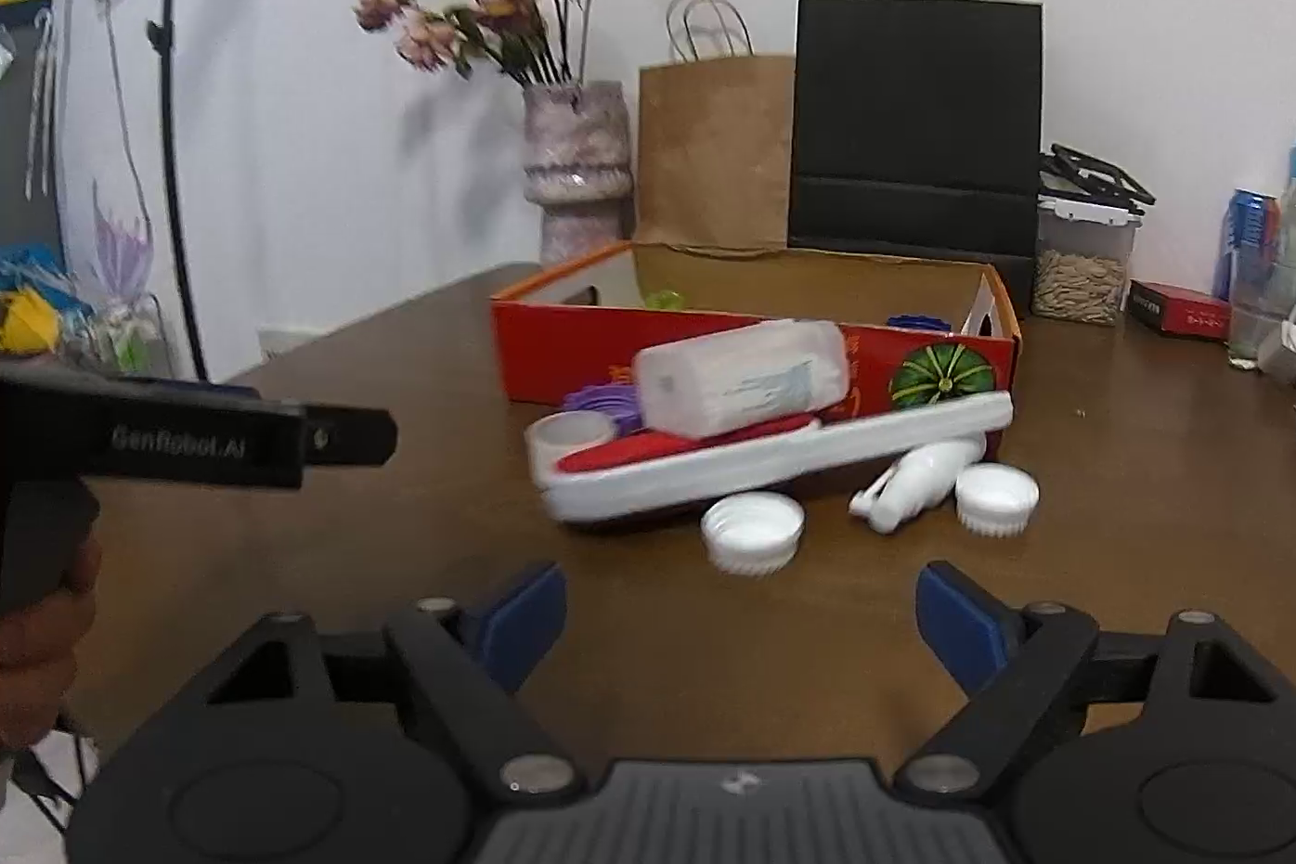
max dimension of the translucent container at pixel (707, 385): 100 millimetres
